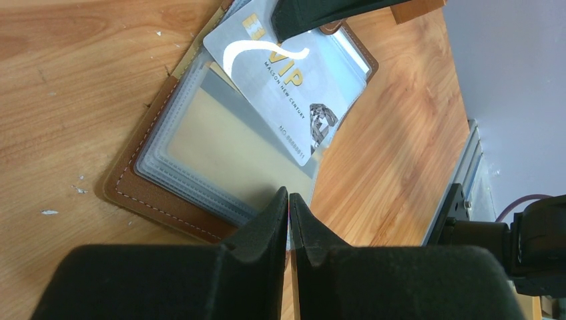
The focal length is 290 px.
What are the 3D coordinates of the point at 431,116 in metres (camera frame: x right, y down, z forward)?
(0.185, -0.060, 0.370)

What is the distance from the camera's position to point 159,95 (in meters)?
0.122

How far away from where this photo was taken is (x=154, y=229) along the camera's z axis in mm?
117

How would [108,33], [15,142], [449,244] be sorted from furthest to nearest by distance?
[449,244] → [108,33] → [15,142]

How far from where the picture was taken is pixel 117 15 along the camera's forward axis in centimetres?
11.4

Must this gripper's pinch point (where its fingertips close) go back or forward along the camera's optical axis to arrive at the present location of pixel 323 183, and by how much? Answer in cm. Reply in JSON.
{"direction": "forward", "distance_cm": 4.9}

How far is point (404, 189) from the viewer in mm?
293

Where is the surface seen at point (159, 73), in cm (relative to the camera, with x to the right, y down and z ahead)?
(-5.6, -3.9, 12.4)

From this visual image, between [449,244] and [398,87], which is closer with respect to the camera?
[398,87]

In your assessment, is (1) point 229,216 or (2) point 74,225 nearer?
(2) point 74,225

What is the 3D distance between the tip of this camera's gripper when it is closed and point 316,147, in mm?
40

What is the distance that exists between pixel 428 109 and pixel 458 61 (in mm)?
232

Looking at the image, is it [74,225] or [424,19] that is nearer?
[74,225]

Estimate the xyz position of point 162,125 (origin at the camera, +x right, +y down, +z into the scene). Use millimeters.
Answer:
(-49, -15, 113)

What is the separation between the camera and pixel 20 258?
0.089 meters

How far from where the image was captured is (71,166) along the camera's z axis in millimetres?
100

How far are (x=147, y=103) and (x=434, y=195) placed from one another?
34.1cm

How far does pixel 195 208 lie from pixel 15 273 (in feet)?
0.190

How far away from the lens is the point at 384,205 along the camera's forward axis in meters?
0.259

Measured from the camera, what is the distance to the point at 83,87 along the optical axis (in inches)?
4.09

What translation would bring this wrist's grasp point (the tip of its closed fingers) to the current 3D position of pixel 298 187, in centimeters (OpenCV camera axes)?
(0.7, -0.4, 1.5)

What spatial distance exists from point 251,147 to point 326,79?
2.53 inches

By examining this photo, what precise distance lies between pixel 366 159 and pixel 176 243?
169mm

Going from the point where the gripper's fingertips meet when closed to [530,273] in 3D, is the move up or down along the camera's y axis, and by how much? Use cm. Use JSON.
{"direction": "down", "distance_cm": 8.5}

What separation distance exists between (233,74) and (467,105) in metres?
0.560

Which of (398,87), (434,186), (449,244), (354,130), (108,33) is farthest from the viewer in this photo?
(434,186)

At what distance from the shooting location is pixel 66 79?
0.100 meters
